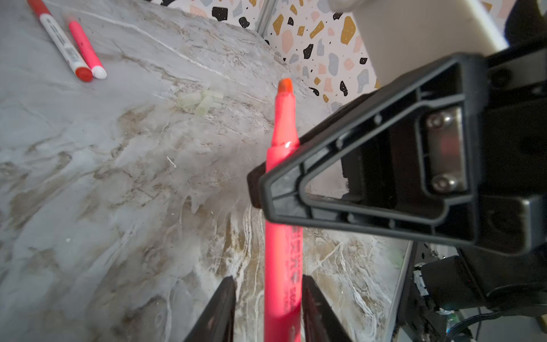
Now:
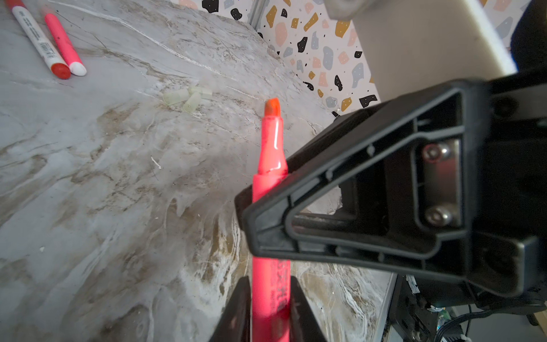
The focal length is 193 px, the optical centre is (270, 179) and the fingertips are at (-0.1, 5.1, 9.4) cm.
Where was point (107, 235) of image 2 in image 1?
[127, 228]
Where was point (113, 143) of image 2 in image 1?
[132, 142]
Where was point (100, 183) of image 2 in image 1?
[120, 179]
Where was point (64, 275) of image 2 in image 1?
[88, 265]
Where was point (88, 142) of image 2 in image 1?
[108, 141]
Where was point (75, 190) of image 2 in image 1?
[97, 186]
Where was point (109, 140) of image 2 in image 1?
[128, 139]
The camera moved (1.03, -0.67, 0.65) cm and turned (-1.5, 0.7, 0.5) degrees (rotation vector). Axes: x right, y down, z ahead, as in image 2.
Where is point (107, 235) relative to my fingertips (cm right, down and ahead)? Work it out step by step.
Same point in image 1: (127, 228)
Lens distortion: small
Without the rotation = (127, 228) rotated by (1.5, -0.7, -0.5) degrees = (125, 224)
Shift in x = 125 − 107 = 18 px
Pixels from centre = 125 − 270 = -145 px
Depth = (focal length × move right − pixels from centre × move ahead) ÷ shift = (193 × 1.03 − (-145) × 0.65) ÷ 18 = (198.79 − (-94.25)) ÷ 18 = 293.04 ÷ 18 = 16.3 cm
Right of the camera ≈ -13.8 cm
Down from the camera ≈ 4.4 cm
From the fingertips = (right, down, depth) − fingertips = (-13.8, 4.4, 16.3) − (-0.1, 5.1, 9.4) = (-13.7, -0.7, 6.9) cm
Would the fingertips close on that exact spot? no
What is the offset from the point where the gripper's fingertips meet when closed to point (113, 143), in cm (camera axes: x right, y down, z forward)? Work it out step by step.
Same point in image 1: (132, 142)
Lens distortion: small
Without the rotation = (132, 142) rotated by (1.5, -0.7, -0.5) degrees = (127, 138)
Shift in x = 127 − 113 = 14 px
Pixels from centre = 127 − 270 = -143 px
Depth = (focal length × move right − pixels from centre × move ahead) ÷ shift = (193 × 1.03 − (-143) × 0.65) ÷ 14 = (198.79 − (-92.95)) ÷ 14 = 291.74 ÷ 14 = 20.8 cm
Right of the camera ≈ -16.9 cm
Down from the camera ≈ -3.7 cm
From the fingertips = (right, down, depth) − fingertips = (-16.9, -3.7, 20.8) − (-0.1, 5.1, 9.4) = (-16.8, -8.8, 11.4) cm
Would the fingertips close on that exact spot? no
